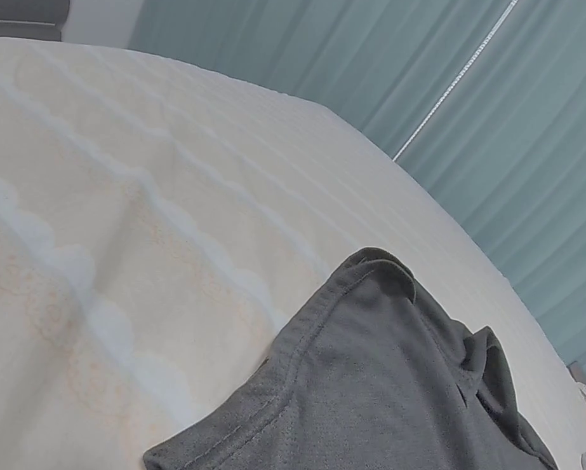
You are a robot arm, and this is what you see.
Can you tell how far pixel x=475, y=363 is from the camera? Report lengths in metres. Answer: The camera sees pixel x=475, y=363 at a depth of 0.239m.
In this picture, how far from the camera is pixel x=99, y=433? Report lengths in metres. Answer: The depth of pixel x=99, y=433 is 0.070m.
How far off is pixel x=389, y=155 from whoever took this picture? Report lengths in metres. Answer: Pixel x=389, y=155 is at a depth of 1.582m.
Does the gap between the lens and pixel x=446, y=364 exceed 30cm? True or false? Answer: false
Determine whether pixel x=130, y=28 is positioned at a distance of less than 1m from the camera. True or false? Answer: false
